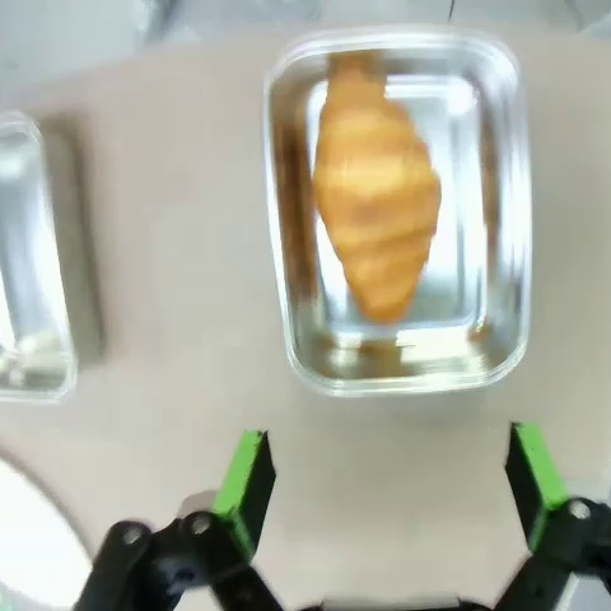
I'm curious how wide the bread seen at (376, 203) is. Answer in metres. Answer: 0.065 metres.
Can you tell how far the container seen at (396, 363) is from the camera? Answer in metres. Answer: 0.268 metres.
